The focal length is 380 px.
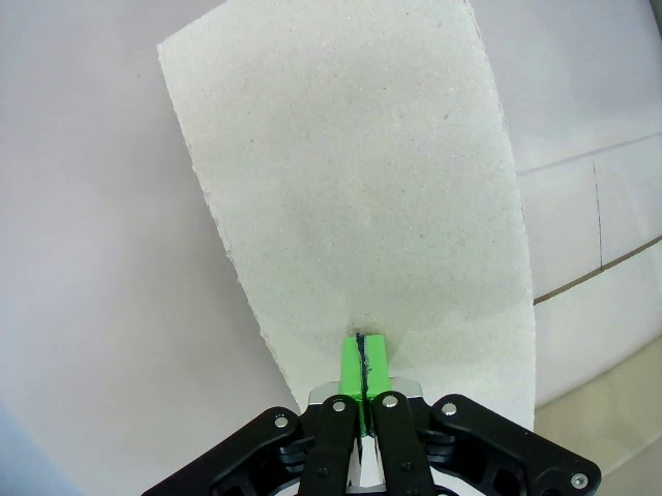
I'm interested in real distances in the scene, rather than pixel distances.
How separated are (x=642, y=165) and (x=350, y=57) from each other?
0.27 m

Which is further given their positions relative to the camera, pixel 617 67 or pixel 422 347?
pixel 617 67

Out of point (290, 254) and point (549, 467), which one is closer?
point (549, 467)

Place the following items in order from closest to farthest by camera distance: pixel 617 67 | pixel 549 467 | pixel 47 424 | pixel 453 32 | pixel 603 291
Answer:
pixel 549 467 → pixel 453 32 → pixel 617 67 → pixel 603 291 → pixel 47 424

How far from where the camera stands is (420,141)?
119 millimetres

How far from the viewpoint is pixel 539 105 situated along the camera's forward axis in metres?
0.21

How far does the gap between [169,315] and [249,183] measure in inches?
6.00

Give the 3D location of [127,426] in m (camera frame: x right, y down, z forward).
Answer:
(-0.185, 0.161, 0.283)

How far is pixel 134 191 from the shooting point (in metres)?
0.22

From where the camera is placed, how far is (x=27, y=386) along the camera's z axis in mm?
271

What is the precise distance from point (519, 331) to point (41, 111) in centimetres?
31.5

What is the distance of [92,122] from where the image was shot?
7.94 inches

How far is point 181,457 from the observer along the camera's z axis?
296 mm

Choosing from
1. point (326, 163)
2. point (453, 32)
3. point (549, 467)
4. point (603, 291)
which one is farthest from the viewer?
point (603, 291)

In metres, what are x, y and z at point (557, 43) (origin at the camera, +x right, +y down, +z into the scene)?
(0.154, -0.140, 0.191)

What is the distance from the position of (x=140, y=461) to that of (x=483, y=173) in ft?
1.26

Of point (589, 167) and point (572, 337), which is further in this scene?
point (572, 337)

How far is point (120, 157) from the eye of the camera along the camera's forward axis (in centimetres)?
21.1

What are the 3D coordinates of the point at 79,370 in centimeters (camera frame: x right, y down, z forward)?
(-21.7, 10.3, 26.3)

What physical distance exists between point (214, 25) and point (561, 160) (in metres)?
0.23

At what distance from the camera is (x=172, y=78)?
13.3cm

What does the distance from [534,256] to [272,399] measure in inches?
8.74

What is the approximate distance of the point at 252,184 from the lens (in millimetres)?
141
